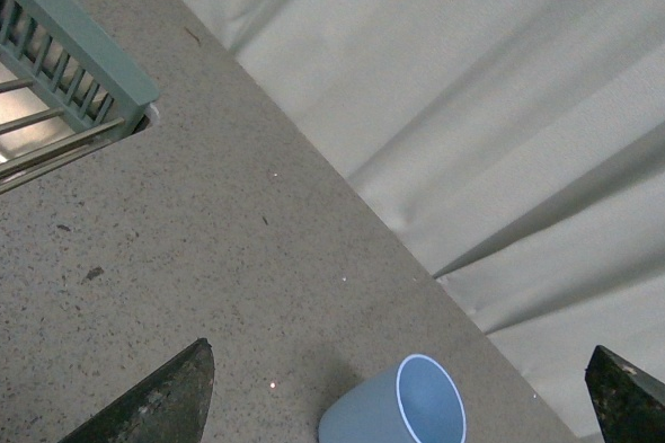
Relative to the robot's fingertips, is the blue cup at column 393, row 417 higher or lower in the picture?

The blue cup at column 393, row 417 is lower in the picture.

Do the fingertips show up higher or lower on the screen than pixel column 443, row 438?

The fingertips are higher in the image.

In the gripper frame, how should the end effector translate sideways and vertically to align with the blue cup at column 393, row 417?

Move the gripper 0.016m to the right and 0.171m down.

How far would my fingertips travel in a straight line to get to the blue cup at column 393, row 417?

0.221m from the fingertips.

